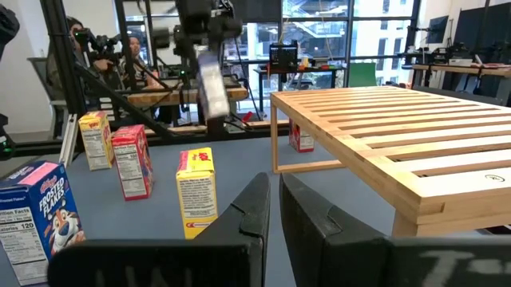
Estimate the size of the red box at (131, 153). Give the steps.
True size ~ 13.1 cm
Edge pixels: (126, 127), (140, 198)
Size in pixels = sqrt((140 - 126)**2 + (198 - 127)**2) = 72 px
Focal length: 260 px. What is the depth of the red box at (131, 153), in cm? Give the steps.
Depth = focal length * true size / size in pixels = 260 * 13.1 / 72 = 47.3 cm
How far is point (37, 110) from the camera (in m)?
3.251
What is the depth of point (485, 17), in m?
3.400
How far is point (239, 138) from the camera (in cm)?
78.5
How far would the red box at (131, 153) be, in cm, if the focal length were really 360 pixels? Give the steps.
Depth = focal length * true size / size in pixels = 360 * 13.1 / 72 = 65.5 cm
